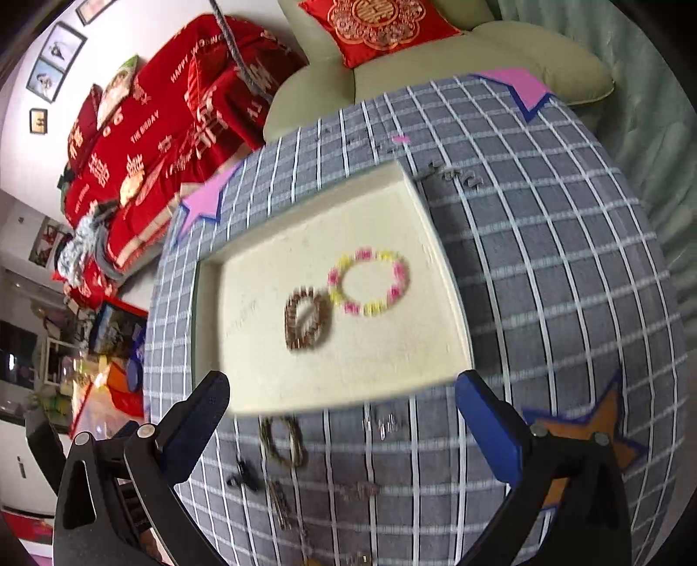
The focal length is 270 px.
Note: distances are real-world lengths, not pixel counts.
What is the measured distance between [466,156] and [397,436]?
286 mm

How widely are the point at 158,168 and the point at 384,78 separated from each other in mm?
1163

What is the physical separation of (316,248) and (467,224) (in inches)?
6.18

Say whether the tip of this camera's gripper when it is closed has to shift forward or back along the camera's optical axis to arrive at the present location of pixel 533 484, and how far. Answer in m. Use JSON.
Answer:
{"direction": "back", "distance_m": 0.086}

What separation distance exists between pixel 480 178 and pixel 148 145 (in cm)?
180.2

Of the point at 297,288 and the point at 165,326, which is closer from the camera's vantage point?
the point at 297,288

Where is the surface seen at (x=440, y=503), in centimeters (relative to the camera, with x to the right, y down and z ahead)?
(8.1, 16.8, 16.1)

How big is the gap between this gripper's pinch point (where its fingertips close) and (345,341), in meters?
0.11

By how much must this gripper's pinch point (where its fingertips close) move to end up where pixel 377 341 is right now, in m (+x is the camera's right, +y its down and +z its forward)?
(0.029, 0.001, 0.097)

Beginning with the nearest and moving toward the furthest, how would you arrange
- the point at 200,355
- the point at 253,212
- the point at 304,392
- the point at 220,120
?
the point at 304,392 < the point at 200,355 < the point at 253,212 < the point at 220,120

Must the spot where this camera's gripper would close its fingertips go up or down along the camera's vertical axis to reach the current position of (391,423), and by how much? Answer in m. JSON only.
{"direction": "down", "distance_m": 0.067}

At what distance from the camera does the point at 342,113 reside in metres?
0.36

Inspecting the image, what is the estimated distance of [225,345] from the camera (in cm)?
30.5

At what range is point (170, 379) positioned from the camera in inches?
13.70

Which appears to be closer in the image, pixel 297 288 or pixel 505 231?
pixel 505 231

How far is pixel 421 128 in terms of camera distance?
278 mm

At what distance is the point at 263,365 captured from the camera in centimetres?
27.1

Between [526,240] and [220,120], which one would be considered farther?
[220,120]

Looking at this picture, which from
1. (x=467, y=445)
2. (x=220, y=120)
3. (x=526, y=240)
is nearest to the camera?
(x=467, y=445)

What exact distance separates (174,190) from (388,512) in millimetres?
1219

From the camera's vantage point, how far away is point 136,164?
1203mm

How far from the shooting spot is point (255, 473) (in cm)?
23.9

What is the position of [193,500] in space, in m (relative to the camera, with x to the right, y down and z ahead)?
(-0.219, 0.300, 0.266)

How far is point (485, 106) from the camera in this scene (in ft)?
0.82

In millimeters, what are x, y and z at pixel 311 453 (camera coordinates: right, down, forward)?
(-29, 147, 222)

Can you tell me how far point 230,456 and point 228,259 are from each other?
25.9 cm

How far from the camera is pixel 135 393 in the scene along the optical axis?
0.51 metres
